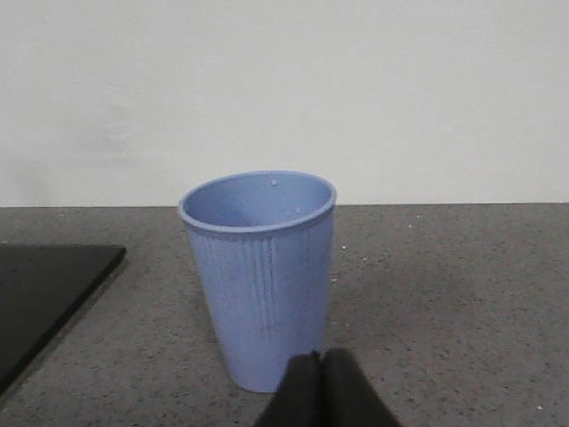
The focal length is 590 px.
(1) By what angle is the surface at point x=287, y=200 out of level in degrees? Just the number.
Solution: 79
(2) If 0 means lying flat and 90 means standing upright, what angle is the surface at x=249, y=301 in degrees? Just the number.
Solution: 83
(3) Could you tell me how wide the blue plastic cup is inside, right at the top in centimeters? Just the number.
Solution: 7.8
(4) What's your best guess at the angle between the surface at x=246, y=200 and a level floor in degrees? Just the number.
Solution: 77
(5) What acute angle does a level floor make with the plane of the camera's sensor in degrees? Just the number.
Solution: 67
